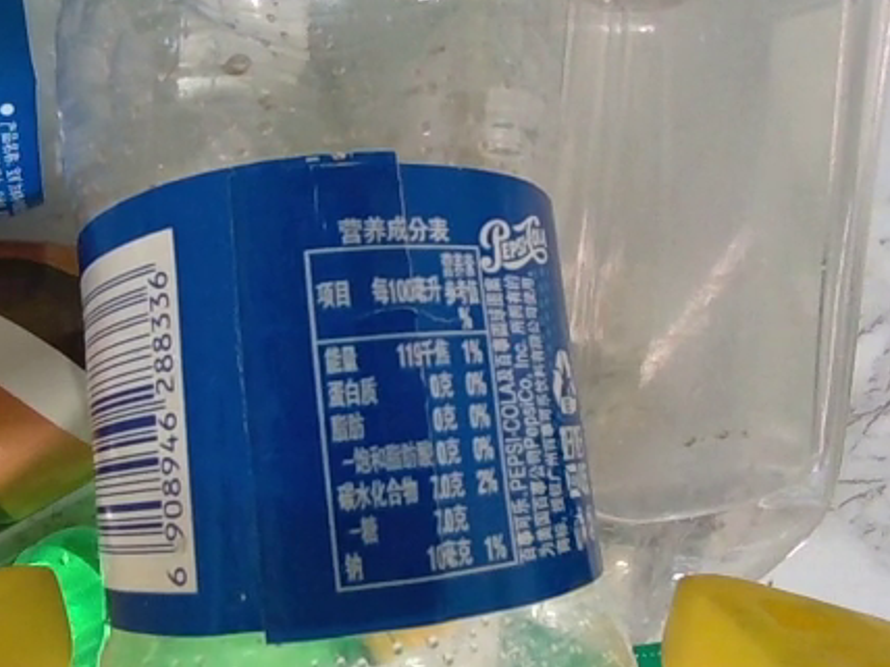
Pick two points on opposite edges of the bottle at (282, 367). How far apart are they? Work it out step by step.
Real size ≈ 5.0 cm
Opposite edges: (90, 374), (568, 357)
Size in the image = √((568 − 90)² + (374 − 357)²) = 478 px
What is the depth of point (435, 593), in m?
0.071
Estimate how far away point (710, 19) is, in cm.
16.5
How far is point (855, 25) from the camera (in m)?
0.169
